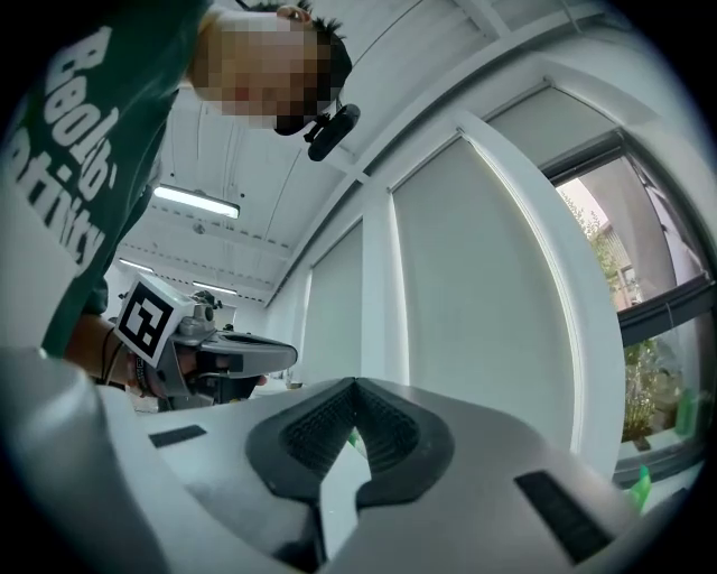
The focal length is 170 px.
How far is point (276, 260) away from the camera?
2.794 m

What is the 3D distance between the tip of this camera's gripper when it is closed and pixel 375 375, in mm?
829

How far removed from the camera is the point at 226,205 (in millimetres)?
1325

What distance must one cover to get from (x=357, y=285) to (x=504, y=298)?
1081 mm

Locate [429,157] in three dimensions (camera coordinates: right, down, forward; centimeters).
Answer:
(54.5, -103.4, 106.7)

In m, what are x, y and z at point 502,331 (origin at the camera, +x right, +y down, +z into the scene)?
(0.573, 0.164, 0.553)

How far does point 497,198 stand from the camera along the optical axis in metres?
0.646

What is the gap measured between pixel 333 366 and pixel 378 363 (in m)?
0.754

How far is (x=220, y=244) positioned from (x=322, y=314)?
7.122ft

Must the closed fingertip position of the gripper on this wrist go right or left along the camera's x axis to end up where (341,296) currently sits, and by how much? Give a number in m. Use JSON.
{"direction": "left", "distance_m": 0.171}

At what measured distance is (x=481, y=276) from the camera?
0.677 meters

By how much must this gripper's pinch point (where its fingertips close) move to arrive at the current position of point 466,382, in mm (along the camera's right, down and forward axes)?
(471, 348, 505)

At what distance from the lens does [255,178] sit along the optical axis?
1442mm

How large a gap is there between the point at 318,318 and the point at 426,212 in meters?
1.519

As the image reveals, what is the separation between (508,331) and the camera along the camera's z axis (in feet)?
1.754

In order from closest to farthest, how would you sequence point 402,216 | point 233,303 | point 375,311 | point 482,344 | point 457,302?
1. point 482,344
2. point 457,302
3. point 375,311
4. point 402,216
5. point 233,303

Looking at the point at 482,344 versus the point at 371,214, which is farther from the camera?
the point at 371,214

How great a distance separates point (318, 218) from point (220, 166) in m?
1.228

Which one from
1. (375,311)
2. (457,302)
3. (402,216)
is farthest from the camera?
(402,216)

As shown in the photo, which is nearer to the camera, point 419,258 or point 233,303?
point 419,258

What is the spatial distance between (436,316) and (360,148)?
1531 millimetres

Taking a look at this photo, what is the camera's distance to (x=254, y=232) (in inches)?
84.50

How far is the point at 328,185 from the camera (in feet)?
5.320

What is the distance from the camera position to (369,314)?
100.7cm

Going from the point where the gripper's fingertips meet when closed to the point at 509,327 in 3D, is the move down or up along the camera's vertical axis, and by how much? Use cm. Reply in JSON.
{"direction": "down", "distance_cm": 9.5}

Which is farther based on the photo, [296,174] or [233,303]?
[233,303]

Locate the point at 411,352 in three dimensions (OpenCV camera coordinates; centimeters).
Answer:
(29.0, 34.6, 89.1)
